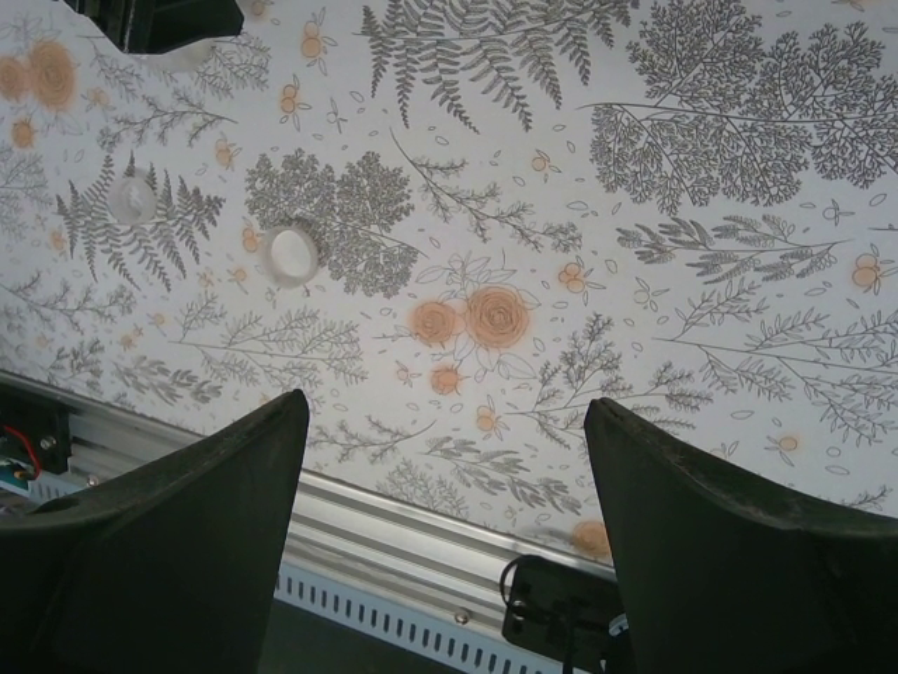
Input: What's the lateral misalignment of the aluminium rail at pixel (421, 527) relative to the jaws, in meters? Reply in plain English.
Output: The lateral offset of the aluminium rail at pixel (421, 527) from the gripper fingertips is 0.021 m to the left.
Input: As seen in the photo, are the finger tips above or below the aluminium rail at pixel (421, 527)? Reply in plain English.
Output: In the photo, the finger tips are above the aluminium rail at pixel (421, 527).
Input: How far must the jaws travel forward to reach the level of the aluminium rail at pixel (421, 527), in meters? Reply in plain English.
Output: The approach depth from the fingertips to the aluminium rail at pixel (421, 527) is about 0.070 m.
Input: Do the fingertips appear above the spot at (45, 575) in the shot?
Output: Yes.
